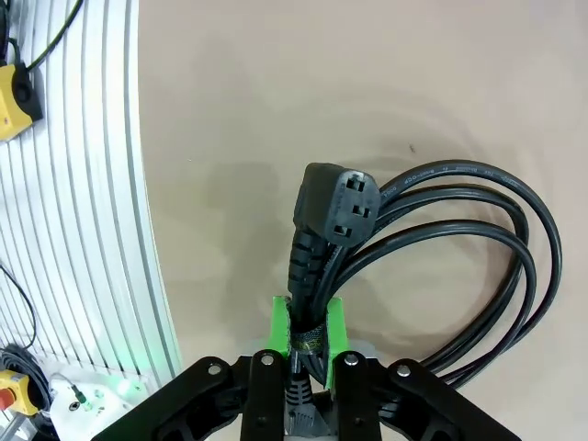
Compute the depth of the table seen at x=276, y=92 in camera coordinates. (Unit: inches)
6.0

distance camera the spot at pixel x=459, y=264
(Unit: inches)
6.9

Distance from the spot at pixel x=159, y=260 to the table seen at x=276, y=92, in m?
0.116

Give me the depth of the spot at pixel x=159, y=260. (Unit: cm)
18.6

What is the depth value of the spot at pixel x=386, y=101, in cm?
15.0

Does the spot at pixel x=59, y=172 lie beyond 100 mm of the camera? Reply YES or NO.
YES.

